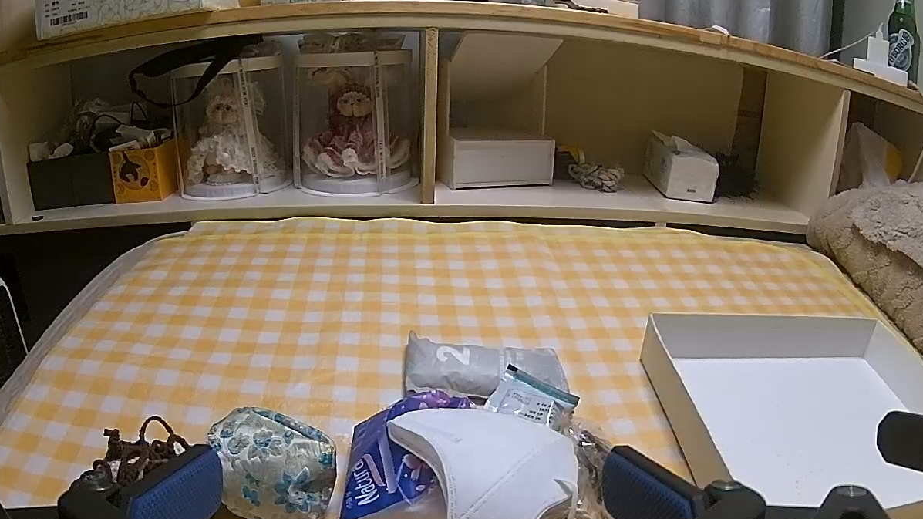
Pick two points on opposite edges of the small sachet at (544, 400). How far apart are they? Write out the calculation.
True size ≈ 6.6 cm
Edges: (497, 386), (574, 410)
Size in the image = sqrt((574 - 497)^2 + (410 - 386)^2) = 81 px
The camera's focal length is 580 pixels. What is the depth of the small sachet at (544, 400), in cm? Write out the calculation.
Distance = focal length * true size / size in the image = 580 * 6.6 / 81 = 47.3 cm
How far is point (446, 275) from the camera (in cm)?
65.2
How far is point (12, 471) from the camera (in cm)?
34.5
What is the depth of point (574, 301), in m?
0.61
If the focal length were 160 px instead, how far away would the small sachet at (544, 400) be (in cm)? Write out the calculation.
Distance = focal length * true size / size in the image = 160 * 6.6 / 81 = 13.0 cm
